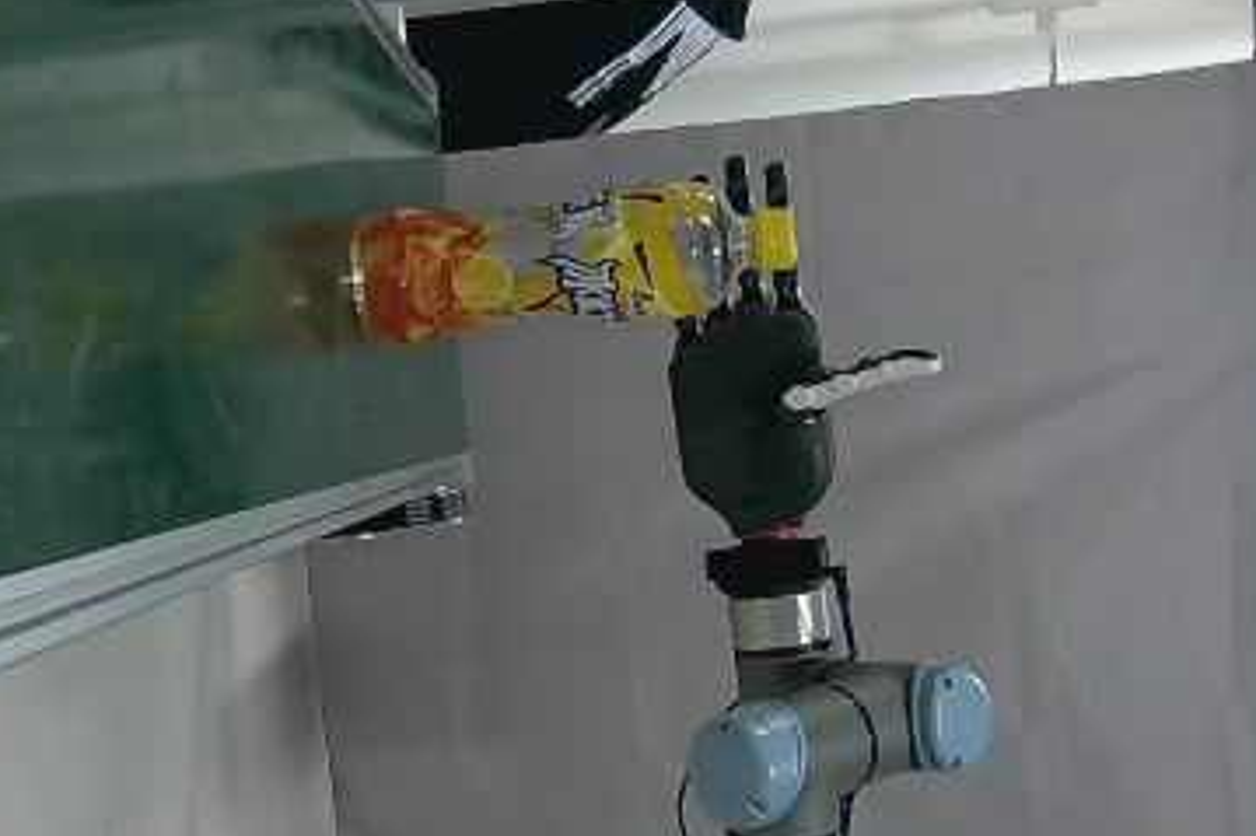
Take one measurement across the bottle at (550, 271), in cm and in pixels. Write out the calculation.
Real span ≈ 5.8 cm
Edges: (544, 209), (555, 317)
Apparent span = √((555 - 544)² + (317 - 209)²) = 109 px
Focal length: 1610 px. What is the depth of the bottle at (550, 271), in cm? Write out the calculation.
Distance = focal length · real span / apparent span = 1610 · 5.8 / 109 = 85.7 cm
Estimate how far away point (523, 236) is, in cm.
86.7
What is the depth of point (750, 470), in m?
1.113
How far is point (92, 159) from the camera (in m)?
0.411
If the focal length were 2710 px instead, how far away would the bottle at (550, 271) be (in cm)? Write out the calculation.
Distance = focal length · real span / apparent span = 2710 · 5.8 / 109 = 144.2 cm
